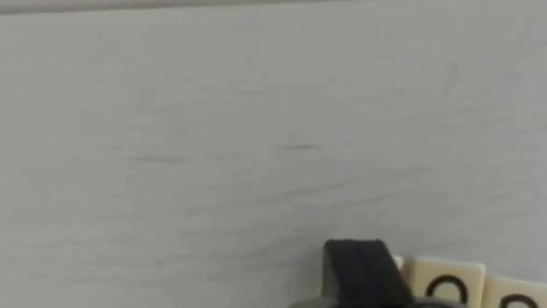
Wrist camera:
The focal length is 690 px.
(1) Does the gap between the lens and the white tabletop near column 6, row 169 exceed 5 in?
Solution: Yep.
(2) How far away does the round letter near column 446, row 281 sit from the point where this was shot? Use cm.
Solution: Roughly 17.9 cm from the viewpoint.
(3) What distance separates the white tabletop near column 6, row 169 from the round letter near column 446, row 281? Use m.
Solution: Roughly 0.117 m in a straight line.
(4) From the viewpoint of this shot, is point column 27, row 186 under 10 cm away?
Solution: Nope.
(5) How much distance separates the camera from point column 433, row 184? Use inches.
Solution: 7.1 in from the camera.
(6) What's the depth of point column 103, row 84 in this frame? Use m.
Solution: 0.176 m from the camera.
